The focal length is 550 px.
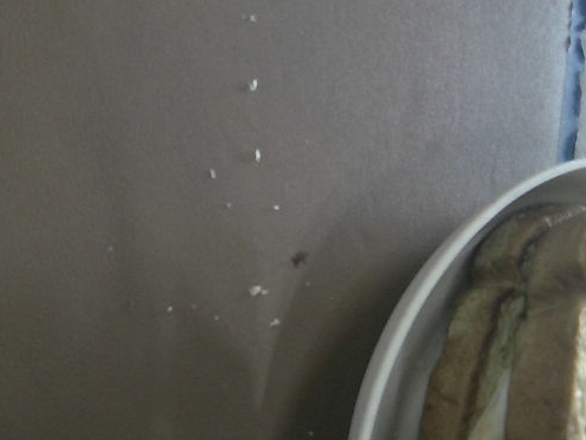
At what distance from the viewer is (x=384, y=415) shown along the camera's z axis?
0.167m

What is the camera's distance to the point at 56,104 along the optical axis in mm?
135

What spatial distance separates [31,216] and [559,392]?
0.445 ft

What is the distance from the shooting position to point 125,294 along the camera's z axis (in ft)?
0.468

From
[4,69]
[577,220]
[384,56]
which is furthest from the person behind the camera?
[384,56]

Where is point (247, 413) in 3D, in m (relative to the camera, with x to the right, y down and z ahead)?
(-0.013, 0.056, 0.158)

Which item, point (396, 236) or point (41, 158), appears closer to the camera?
point (41, 158)

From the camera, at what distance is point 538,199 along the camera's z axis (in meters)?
0.178

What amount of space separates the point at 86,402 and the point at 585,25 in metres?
0.219

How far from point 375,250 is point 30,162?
0.102 metres

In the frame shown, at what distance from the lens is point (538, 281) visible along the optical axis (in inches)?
5.96

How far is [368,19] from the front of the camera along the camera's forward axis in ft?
0.564

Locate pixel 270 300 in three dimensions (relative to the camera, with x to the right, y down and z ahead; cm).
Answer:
(-0.7, 2.4, 16.0)

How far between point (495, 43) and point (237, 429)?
155mm

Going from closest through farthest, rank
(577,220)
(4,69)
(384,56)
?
(4,69) → (577,220) → (384,56)

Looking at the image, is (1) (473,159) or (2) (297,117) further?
(1) (473,159)

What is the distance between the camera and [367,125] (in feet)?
0.567

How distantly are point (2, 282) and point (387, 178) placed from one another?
0.371ft

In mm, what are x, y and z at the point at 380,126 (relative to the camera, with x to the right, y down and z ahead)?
(28, -29, 175)

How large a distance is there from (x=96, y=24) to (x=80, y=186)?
1.60 inches

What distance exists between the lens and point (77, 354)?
138 mm

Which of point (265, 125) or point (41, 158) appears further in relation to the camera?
point (265, 125)

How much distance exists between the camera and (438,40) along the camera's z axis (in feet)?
0.602
